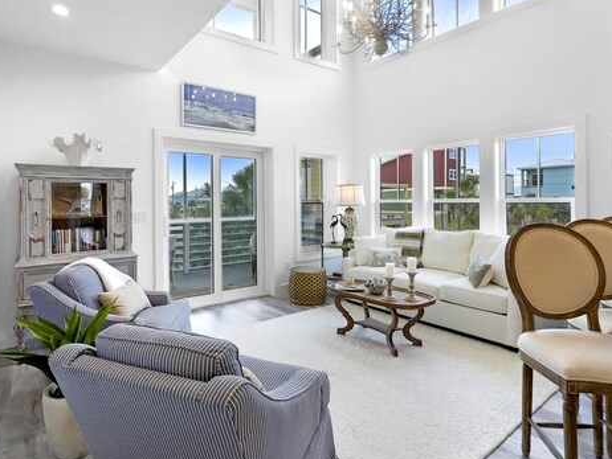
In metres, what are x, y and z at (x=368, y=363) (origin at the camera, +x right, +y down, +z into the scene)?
(0.48, 1.05, 3.25)

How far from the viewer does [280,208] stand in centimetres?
532

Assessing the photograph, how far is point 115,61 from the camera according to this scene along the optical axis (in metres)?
3.82

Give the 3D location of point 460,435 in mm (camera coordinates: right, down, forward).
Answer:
(833, 1119, 2308)

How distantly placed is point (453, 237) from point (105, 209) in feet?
12.4

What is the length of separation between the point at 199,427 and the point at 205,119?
3989 mm

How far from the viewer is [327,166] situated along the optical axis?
5.99 metres

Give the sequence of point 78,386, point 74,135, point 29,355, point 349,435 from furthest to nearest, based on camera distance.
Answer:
point 74,135 → point 349,435 → point 29,355 → point 78,386

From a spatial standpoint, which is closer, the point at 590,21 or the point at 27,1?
the point at 27,1

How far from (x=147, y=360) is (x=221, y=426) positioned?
330 millimetres

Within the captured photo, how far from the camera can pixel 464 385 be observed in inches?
115

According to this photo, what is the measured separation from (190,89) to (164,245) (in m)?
1.84

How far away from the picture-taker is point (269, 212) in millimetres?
5274

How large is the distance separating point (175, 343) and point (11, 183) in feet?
10.5

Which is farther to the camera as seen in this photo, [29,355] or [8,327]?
[8,327]

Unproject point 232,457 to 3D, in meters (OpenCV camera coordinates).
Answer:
(-0.21, 0.63, 1.13)

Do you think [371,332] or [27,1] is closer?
[27,1]

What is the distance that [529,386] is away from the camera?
2.11 m

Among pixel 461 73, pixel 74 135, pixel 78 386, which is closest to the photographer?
pixel 78 386

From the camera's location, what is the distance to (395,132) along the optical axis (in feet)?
18.3

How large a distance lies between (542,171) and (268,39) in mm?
3666

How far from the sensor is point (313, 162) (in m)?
5.86

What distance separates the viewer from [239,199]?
514cm
